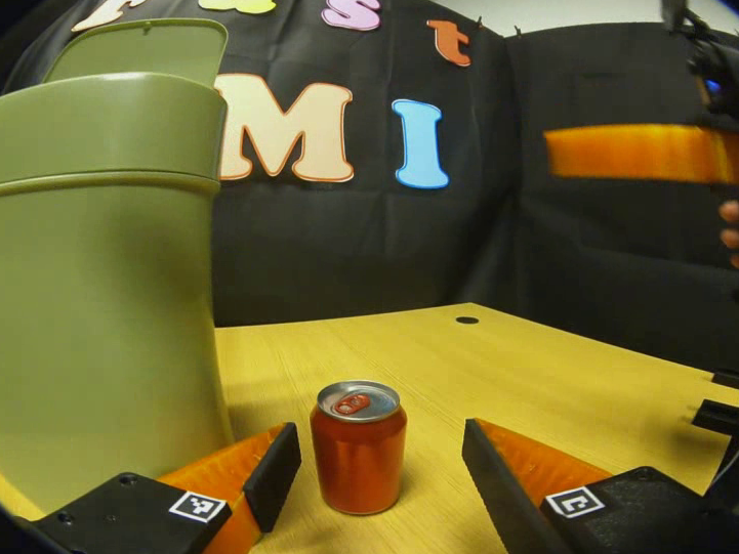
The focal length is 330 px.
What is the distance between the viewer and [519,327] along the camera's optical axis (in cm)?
67.7

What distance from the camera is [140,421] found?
0.080 metres

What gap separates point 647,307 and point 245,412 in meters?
0.931

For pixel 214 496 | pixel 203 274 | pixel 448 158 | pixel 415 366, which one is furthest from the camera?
pixel 448 158

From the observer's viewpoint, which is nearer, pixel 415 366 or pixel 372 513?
pixel 372 513

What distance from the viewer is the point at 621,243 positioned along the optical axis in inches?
26.95

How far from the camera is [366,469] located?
151 millimetres

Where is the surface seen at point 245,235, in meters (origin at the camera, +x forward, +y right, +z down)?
(0.618, -0.248, -0.096)

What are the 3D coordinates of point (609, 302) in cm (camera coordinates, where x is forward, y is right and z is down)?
(72.4, 65.7, 7.7)

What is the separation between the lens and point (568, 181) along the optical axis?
2.576 feet

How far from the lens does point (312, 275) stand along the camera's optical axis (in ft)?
2.284

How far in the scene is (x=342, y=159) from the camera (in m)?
0.688

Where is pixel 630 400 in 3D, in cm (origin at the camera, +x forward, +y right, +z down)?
(28.8, 33.0, 17.7)

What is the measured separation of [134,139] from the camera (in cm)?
6.8

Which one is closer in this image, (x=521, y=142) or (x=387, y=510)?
(x=387, y=510)

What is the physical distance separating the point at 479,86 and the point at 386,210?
0.623 m

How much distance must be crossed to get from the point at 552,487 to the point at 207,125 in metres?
0.179

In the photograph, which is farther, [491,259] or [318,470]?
[491,259]

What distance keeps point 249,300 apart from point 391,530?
576 mm

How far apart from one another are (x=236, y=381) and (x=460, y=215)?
718mm

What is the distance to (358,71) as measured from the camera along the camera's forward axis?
676mm

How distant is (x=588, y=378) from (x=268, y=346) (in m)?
0.518

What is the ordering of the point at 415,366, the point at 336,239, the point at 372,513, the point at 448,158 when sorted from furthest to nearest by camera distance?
the point at 448,158
the point at 336,239
the point at 415,366
the point at 372,513
